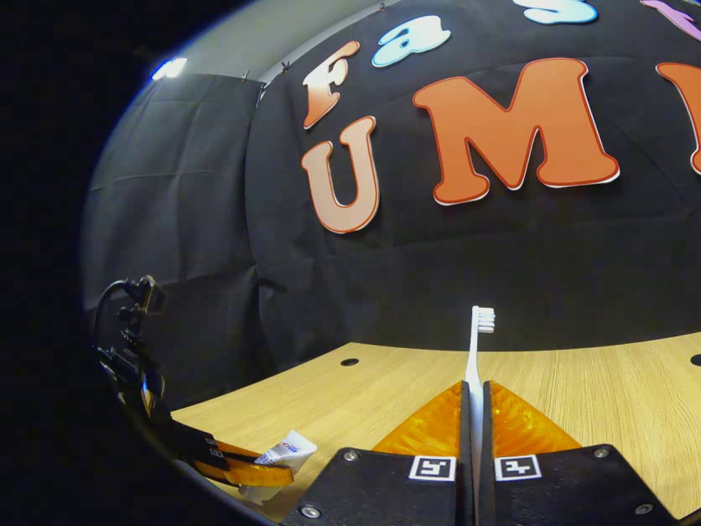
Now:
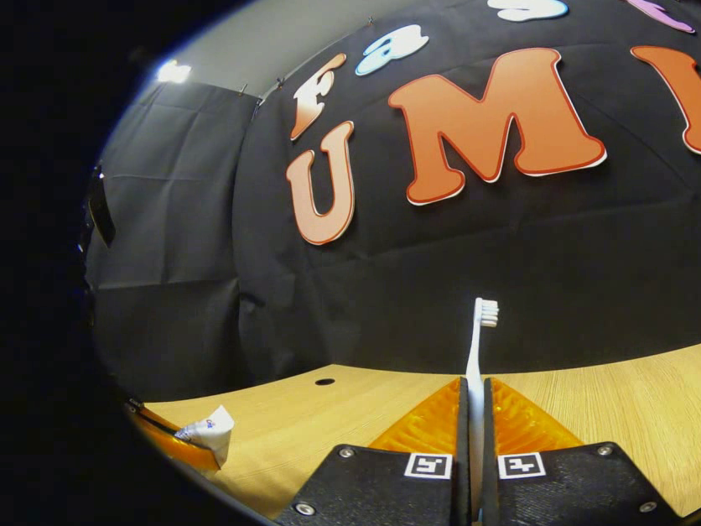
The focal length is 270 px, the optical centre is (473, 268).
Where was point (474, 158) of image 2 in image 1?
[499, 165]
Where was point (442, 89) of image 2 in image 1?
[468, 93]
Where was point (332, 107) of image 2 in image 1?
[348, 98]
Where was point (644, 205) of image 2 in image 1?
[646, 219]
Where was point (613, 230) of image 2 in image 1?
[616, 238]
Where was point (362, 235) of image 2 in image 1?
[386, 227]
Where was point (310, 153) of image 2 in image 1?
[328, 144]
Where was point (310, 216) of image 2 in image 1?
[331, 206]
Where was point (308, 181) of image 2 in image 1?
[327, 172]
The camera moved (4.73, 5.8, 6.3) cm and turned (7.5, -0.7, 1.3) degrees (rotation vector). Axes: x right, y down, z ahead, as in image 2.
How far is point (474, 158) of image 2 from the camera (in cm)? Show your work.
Same point in image 1: (499, 165)
Lens distortion: too large to triangulate
Depth ~ 42.8 cm
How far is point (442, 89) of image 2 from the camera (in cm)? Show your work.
Same point in image 1: (468, 93)
Lens distortion: too large to triangulate
Depth ~ 41.3 cm
